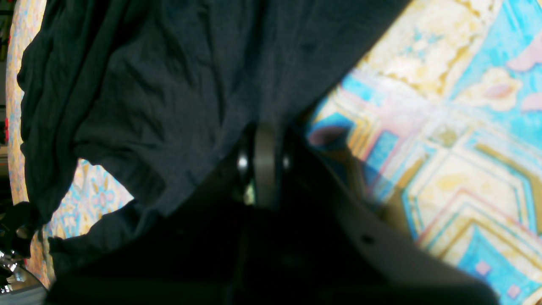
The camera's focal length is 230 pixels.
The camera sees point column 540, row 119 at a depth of 6.5 centimetres.
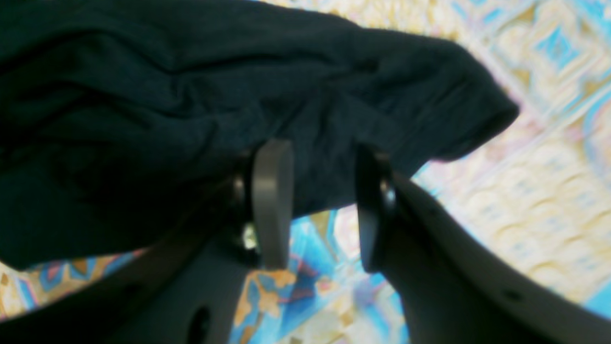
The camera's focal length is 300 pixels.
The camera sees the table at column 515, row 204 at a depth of 18.3 centimetres.
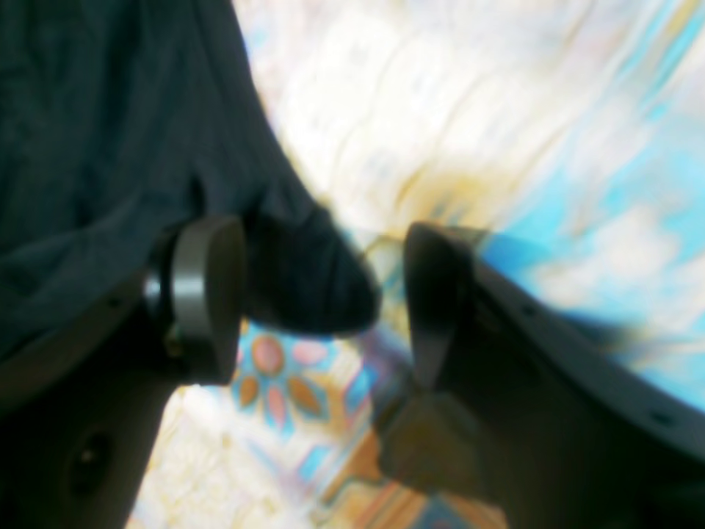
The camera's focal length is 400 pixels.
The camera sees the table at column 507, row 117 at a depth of 12.8 centimetres.
